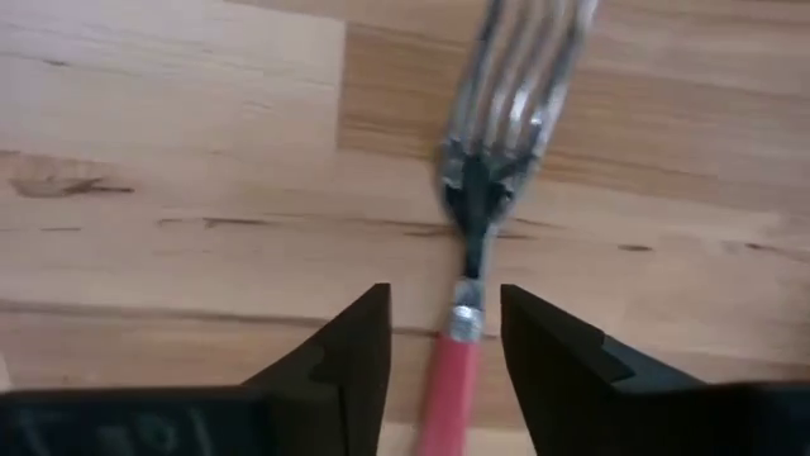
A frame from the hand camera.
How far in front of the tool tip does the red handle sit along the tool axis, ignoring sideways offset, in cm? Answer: 1.8
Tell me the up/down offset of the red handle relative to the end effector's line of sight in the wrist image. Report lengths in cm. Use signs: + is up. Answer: -5.5
